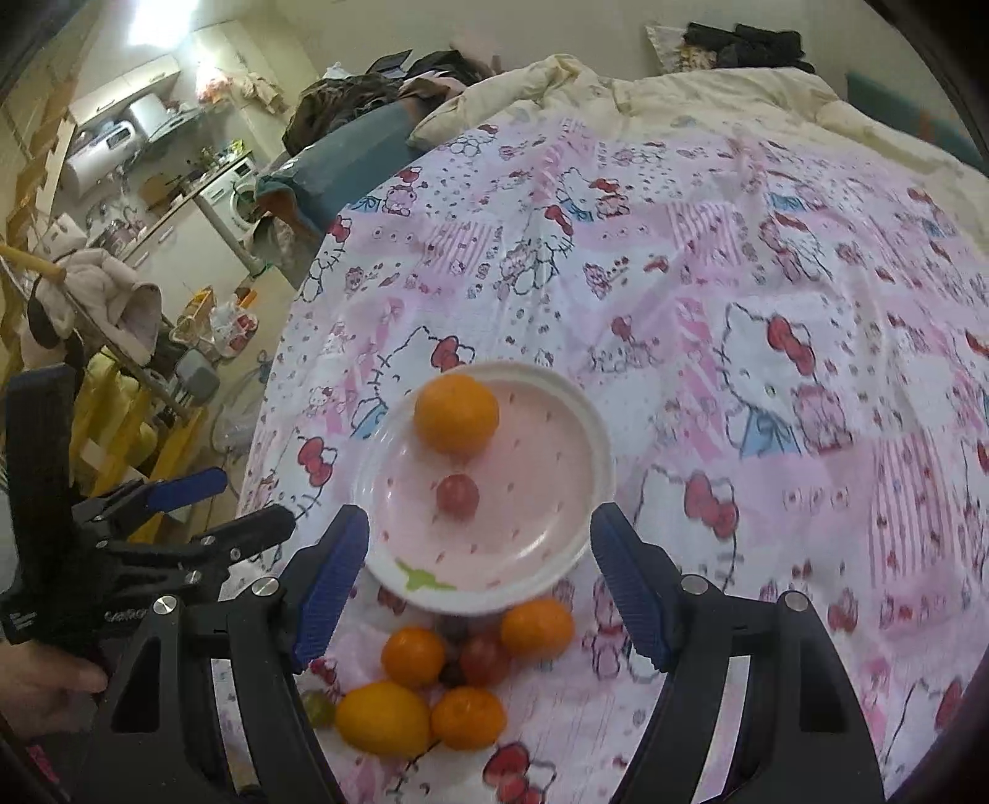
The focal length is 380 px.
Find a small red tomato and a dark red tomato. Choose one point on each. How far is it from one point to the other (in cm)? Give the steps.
Small red tomato: at (458, 495), depth: about 26.1 cm
Dark red tomato: at (484, 659), depth: about 19.0 cm
Offset in the image plane: about 8.9 cm
Depth offset = 26.1 - 19.0 = 7.1 cm
Distance = sqrt(offset in the image plane^2 + depth offset^2) = sqrt(8.9^2 + 7.1^2) = 11.4 cm
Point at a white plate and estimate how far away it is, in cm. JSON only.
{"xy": [588, 409], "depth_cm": 26.2}
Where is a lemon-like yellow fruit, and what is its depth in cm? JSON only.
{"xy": [382, 718], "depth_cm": 16.0}
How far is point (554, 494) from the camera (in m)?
0.26
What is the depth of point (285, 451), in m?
0.34
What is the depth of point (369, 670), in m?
0.22
